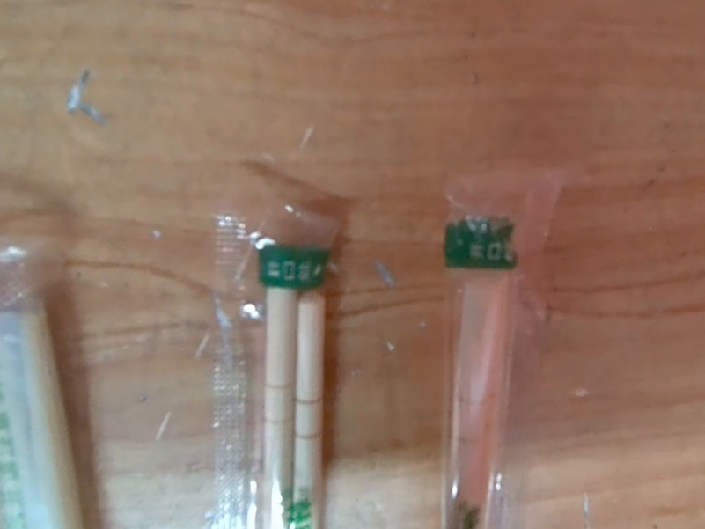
### From where this photo was taken, how far away is the spot at (x=256, y=331)? Measure in inches.
4.5

### Let me know the depth of the spot at (x=63, y=419). Measure in inches.
4.7

### Depth estimate for the spot at (x=450, y=438), please. Measure in inches.
4.6

